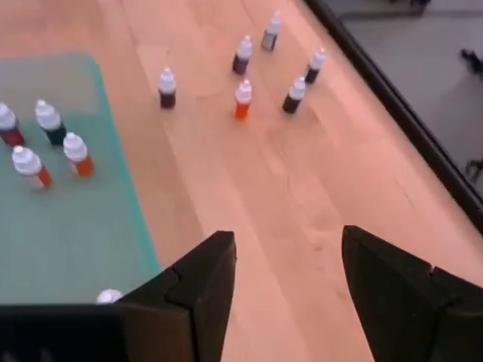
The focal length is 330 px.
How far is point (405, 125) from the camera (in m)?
0.433
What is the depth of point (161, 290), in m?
0.062
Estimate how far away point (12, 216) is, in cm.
26.8
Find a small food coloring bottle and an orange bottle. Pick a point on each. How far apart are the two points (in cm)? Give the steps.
Small food coloring bottle: pixel (76, 152), depth ≈ 27.3 cm
Orange bottle: pixel (244, 92), depth ≈ 35.5 cm
Difference in the image plane ≈ 15.6 cm
Depth difference = 35.5 - 27.3 = 8.2 cm
Distance = sqrt(difference in the image plane^2 + depth difference^2) = sqrt(15.6^2 + 8.2^2) = 17.6 cm
